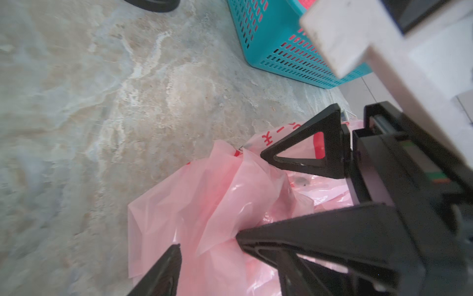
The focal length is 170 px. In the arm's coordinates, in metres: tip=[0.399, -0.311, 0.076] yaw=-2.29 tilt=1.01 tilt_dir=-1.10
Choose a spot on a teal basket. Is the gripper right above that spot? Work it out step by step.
Teal basket: pixel (279, 50)
Going straight down, the gripper lands at: (195, 243)
Offset right in the picture: about 0.084 m
Offset up in the picture: about 0.226 m
Picture right, in the arm's axes = (cos(yaw), sin(yaw)) = (cos(-2.29), sin(-2.29)) = (-0.659, -0.752)
Picture up, in the arm's axes = (-sin(yaw), cos(yaw)) = (0.752, -0.659)
Move = offset right * picture right + offset up * picture up = 0.084 * (-0.659, -0.752) + 0.226 * (0.752, -0.659) = (0.115, -0.212) m
Goal = tip + move = (0.399, -0.311) + (0.115, -0.212) = (0.514, -0.523) m
Distance to move = sqrt(0.115^2 + (-0.212)^2) = 0.241 m
Lined up (within 0.02 m)? 0.241 >= 0.02, so no
